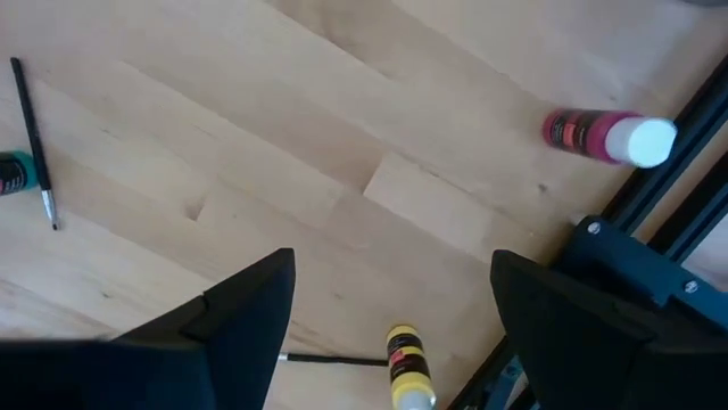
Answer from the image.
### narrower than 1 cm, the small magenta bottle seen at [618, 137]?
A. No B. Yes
A. No

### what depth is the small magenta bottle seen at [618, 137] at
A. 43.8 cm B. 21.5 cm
B. 21.5 cm

